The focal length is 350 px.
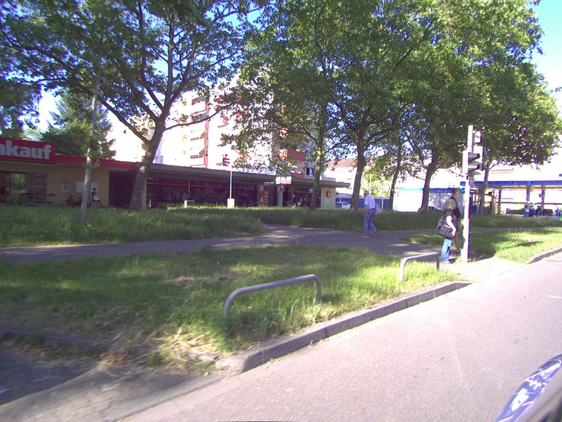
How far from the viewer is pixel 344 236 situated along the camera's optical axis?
12.8 meters

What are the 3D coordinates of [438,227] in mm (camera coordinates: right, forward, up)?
(4132, 9490, -411)

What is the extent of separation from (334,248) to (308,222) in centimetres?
826

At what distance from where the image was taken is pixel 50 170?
25148 millimetres

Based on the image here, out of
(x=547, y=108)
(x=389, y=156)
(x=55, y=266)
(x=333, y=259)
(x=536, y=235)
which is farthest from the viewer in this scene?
(x=389, y=156)

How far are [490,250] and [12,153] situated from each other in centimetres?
2668

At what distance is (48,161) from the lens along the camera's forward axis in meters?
23.2

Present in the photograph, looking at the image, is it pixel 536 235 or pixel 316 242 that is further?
pixel 536 235

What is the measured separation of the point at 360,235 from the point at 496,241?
15.3 feet

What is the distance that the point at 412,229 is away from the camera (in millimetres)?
18479

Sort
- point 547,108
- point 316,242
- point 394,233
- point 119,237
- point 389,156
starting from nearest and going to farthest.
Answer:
point 119,237 < point 316,242 < point 394,233 < point 547,108 < point 389,156

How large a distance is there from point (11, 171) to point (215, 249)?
77.0ft

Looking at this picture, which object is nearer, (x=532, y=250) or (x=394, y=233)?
(x=532, y=250)

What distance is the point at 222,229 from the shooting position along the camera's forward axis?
1221 centimetres

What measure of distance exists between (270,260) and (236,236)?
14.9 feet

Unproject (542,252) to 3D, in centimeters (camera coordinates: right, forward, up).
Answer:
(835, 1179, -126)

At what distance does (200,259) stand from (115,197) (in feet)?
105

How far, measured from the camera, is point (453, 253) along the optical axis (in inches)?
413

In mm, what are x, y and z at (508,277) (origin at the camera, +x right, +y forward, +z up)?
(4977, 8053, -1417)

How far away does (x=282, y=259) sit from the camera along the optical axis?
293 inches

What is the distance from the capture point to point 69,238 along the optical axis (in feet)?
27.7

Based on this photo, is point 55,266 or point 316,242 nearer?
point 55,266

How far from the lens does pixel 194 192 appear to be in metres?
34.4
